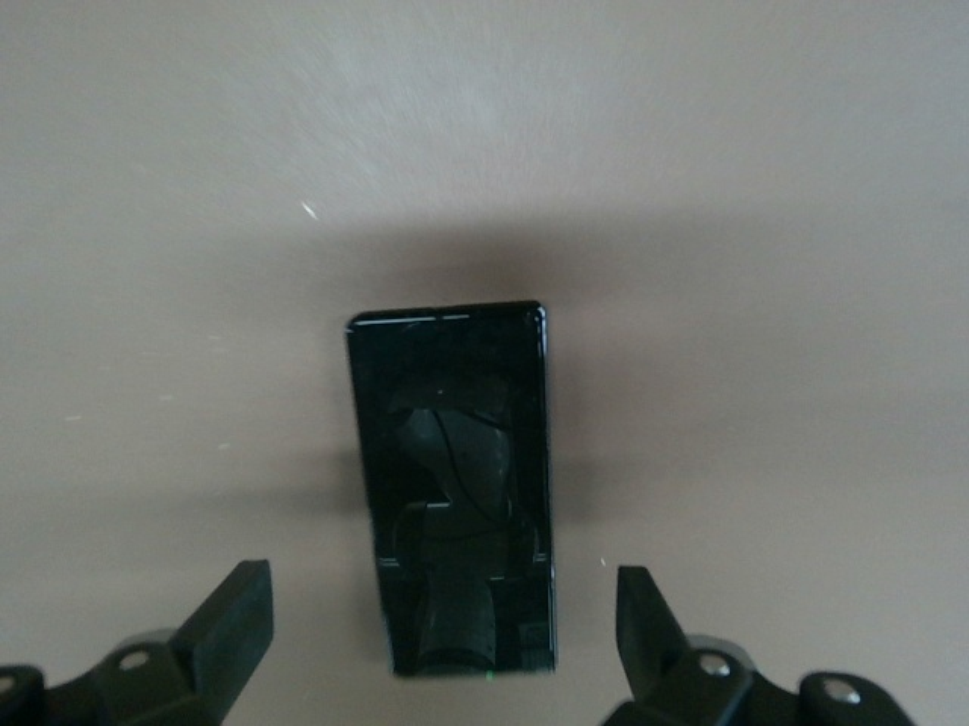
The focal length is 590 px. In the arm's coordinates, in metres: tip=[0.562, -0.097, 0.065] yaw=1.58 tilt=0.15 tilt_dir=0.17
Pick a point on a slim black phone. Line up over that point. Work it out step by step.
Slim black phone: pixel (448, 378)
Spot straight below the gripper: (454, 484)
Error right in the image ≈ -0.002 m
Error up in the image ≈ 0.041 m
Image right, in the arm's axes = (cos(yaw), sin(yaw)) = (cos(1.58), sin(1.58)) = (-0.009, 1.000)
Image up, in the arm's axes = (-sin(yaw), cos(yaw)) = (-1.000, -0.009)
Move = error right × image right + error up × image up = -0.002 × (-0.009, 1.000) + 0.041 × (-1.000, -0.009) = (-0.041, -0.002) m
New position = tip + move = (0.562, -0.097) + (-0.041, -0.002) = (0.521, -0.099) m
Distance to move = √((-0.041)² + (-0.002)²) = 0.041 m
Lined up to begin with (within 0.02 m)? 0.041 ≥ 0.02, so no
